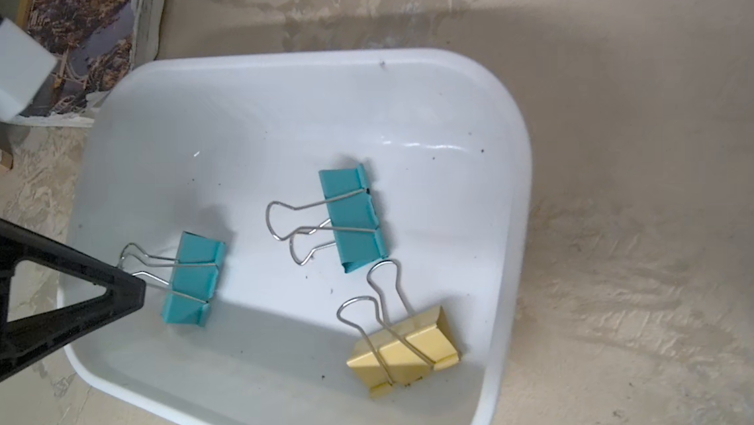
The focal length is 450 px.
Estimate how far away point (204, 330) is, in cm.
28.7
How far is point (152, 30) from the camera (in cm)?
33.6
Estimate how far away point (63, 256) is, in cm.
20.7
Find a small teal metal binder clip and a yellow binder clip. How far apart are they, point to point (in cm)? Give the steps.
Small teal metal binder clip: at (359, 242), depth ≈ 24.1 cm
Yellow binder clip: at (412, 350), depth ≈ 21.3 cm
Difference in the image plane ≈ 5.6 cm
Depth difference = 24.1 - 21.3 = 2.8 cm
Total distance = √(difference in the image plane² + depth difference²) = √(5.6² + 2.8²) = 6.3 cm
